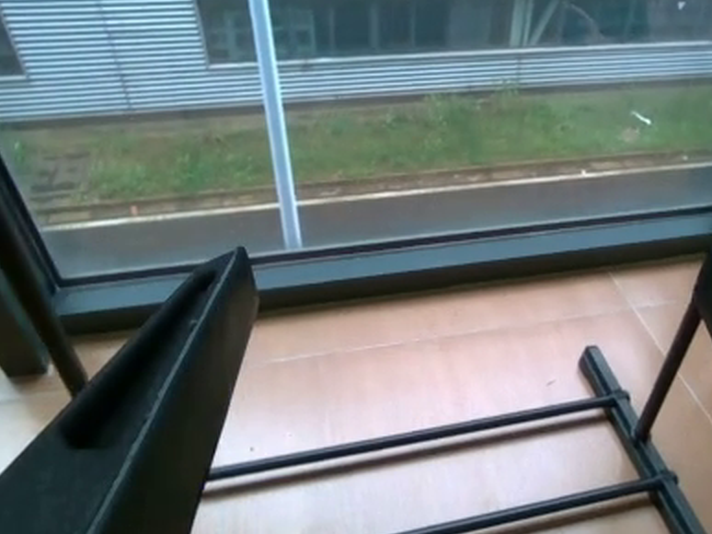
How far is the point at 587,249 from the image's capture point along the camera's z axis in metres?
1.221

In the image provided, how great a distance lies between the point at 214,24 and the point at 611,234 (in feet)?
2.892

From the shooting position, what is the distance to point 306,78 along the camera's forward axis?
0.965 m

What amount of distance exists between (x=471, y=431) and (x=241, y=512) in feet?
1.253

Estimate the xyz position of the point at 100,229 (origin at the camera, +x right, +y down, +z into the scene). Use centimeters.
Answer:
(-42.9, -6.3, 109.3)

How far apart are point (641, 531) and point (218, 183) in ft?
2.863

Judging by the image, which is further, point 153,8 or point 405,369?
point 405,369

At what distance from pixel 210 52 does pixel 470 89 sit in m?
0.410

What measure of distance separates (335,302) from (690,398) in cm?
68.8

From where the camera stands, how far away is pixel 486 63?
983 millimetres

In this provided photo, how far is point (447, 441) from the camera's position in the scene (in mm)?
982

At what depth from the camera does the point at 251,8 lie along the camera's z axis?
0.894 metres

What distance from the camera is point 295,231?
1150mm

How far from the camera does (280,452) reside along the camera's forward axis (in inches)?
38.71

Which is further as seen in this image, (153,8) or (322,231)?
(322,231)

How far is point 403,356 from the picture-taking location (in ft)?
3.660

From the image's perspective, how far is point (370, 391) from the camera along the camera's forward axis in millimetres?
1069

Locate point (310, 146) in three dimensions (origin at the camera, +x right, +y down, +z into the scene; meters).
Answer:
(-0.073, -0.202, 1.039)

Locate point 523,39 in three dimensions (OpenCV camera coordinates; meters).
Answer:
(0.274, -0.371, 0.965)

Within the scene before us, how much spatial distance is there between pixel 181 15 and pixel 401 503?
2.550ft
